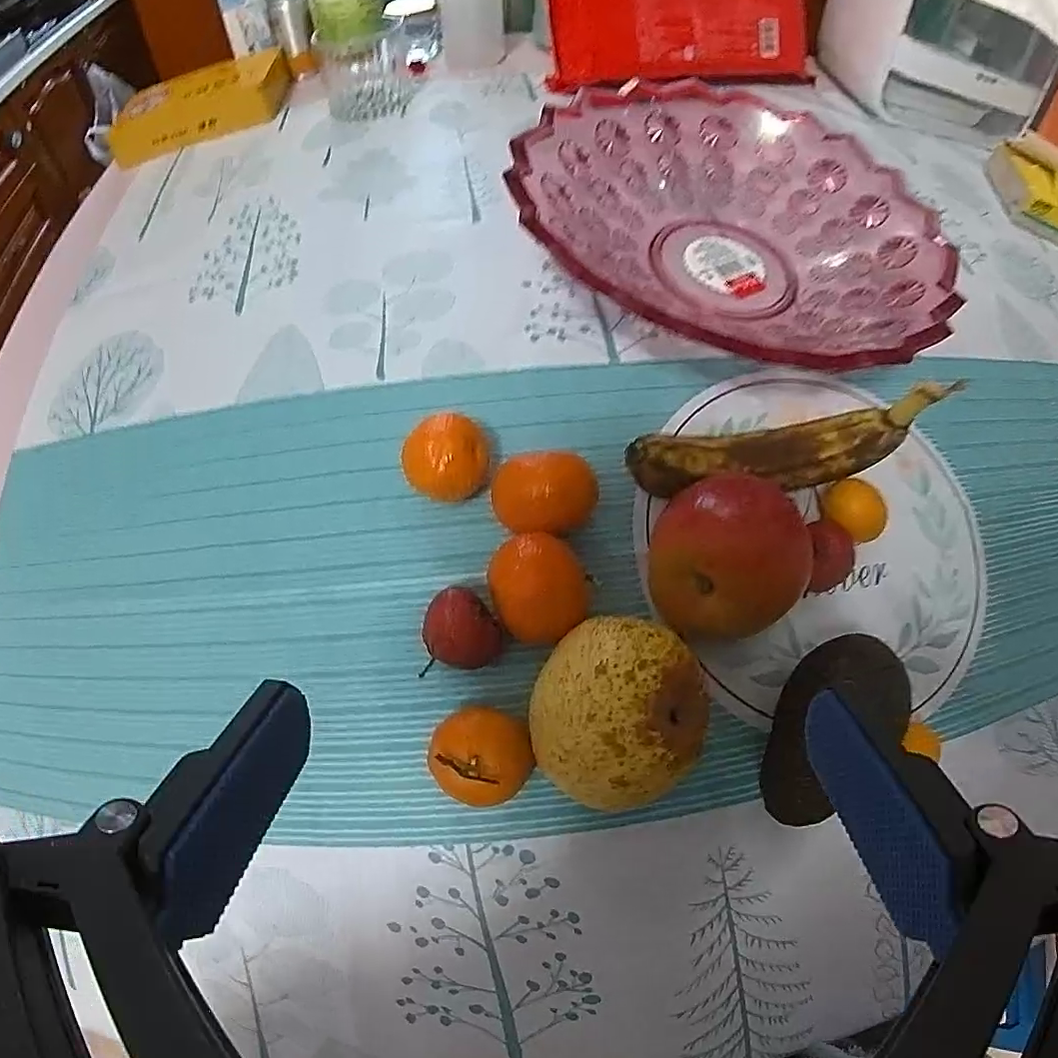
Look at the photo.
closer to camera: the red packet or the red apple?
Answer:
The red apple is nearer.
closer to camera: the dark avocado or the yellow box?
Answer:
The dark avocado is nearer.
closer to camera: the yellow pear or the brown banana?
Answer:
The yellow pear is nearer.
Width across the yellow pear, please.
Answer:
Looks like 68mm.
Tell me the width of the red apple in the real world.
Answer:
Just about 66mm.
